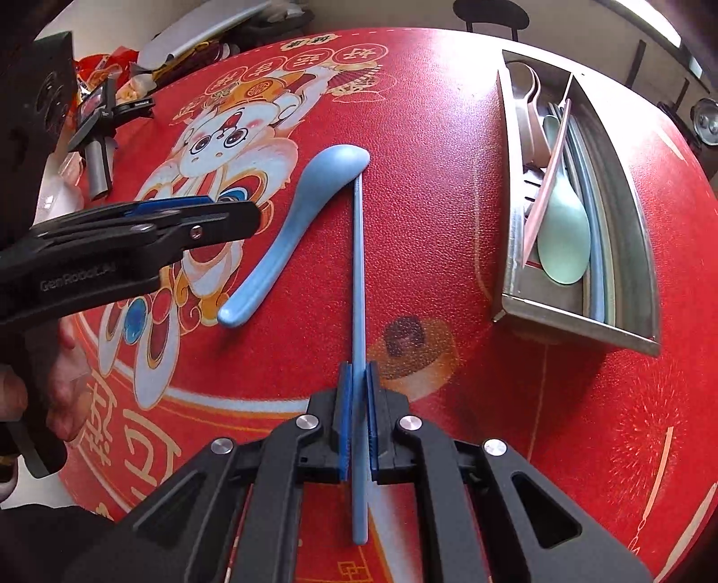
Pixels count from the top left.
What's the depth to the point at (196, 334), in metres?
0.157

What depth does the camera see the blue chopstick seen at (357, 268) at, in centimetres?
14.9

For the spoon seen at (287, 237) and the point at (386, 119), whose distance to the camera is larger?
point at (386, 119)

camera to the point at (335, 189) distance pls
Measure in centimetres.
16.0

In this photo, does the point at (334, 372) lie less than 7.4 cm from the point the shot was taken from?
No

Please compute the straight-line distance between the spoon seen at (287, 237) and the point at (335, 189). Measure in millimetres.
42

